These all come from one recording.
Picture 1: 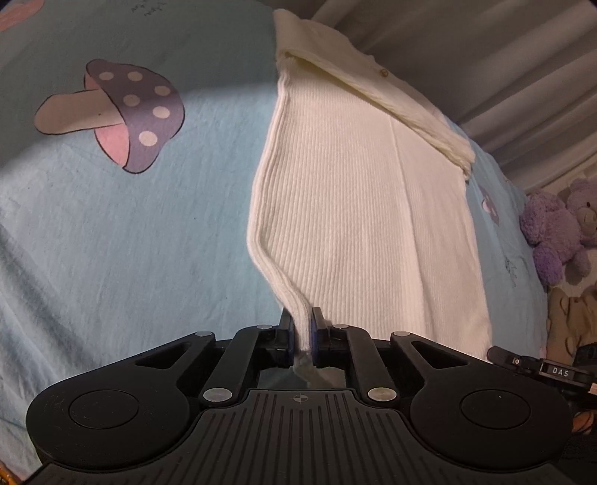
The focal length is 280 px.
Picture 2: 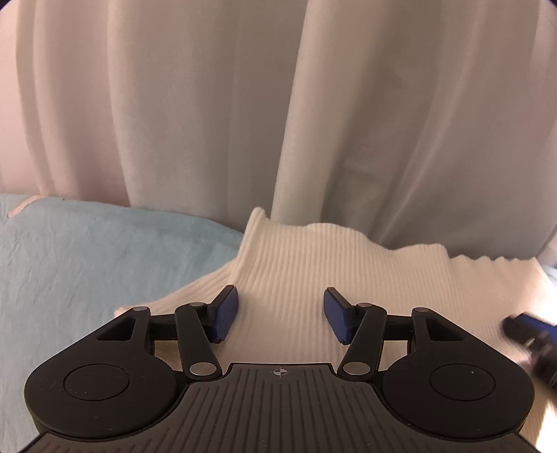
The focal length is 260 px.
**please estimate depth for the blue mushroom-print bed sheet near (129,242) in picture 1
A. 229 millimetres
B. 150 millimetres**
B

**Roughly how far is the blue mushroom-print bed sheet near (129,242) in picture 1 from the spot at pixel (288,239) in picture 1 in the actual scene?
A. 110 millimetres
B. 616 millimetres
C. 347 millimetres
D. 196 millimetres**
A

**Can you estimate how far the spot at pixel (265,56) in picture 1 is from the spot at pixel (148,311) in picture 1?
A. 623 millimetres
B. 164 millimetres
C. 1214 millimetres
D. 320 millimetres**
D

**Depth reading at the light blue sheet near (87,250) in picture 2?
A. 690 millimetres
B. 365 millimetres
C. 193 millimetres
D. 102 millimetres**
C

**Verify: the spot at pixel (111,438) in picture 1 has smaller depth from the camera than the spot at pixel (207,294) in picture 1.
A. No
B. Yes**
B

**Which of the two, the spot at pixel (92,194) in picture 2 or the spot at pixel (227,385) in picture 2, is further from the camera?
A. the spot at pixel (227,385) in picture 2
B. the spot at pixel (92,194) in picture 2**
B

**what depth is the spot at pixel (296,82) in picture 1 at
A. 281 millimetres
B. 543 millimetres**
A

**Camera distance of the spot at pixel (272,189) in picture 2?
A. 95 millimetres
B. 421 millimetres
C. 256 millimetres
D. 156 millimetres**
C

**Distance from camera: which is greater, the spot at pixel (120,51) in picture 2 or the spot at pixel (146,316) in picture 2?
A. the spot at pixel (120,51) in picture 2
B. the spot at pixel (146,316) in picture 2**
A

